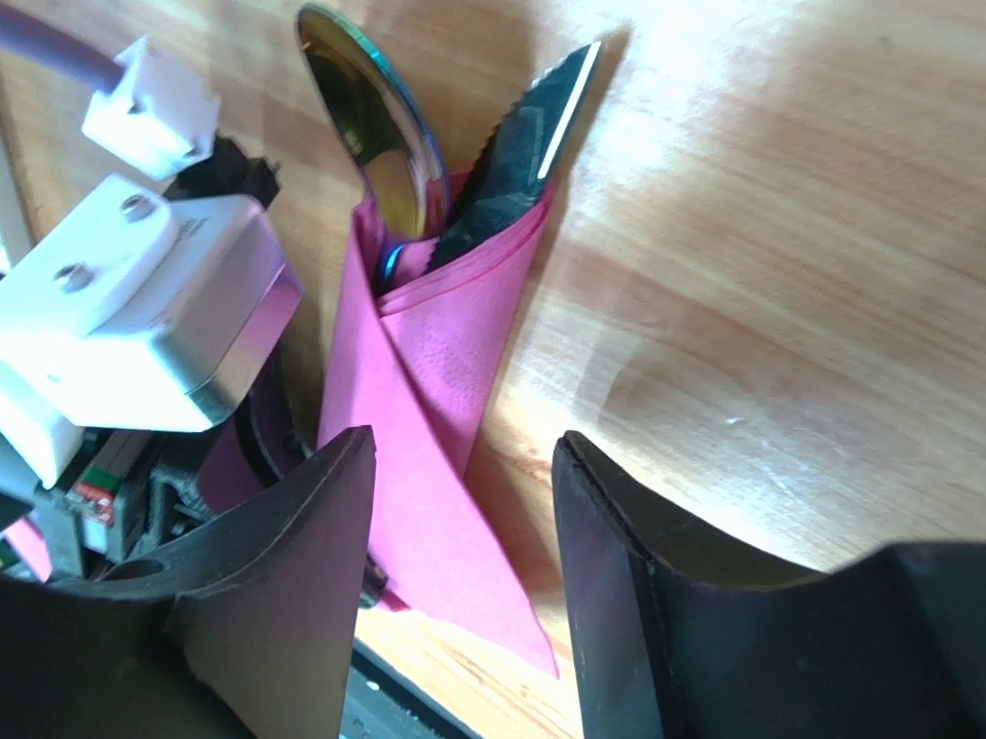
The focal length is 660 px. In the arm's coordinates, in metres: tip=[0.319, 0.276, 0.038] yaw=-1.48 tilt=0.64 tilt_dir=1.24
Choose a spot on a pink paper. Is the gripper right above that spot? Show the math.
Pink paper: at (422, 337)
Going straight down, the gripper lands at: (514, 387)
Offset right in the image ≈ -0.018 m
Offset up in the image ≈ 0.015 m
Image right, in the arm's axes = (cos(yaw), sin(yaw)) = (cos(-1.48), sin(-1.48)) = (0.091, -0.996)
Image up, in the arm's axes = (-sin(yaw), cos(yaw)) = (0.996, 0.091)
Move = offset right × image right + offset up × image up = -0.018 × (0.091, -0.996) + 0.015 × (0.996, 0.091) = (0.013, 0.019) m
Target = tip + move = (0.319, 0.276) + (0.013, 0.019) = (0.332, 0.295) m
Length of the move = √(0.013² + 0.019²) = 0.023 m
Lined up (within 0.02 m)? 0.023 ≥ 0.02, so no
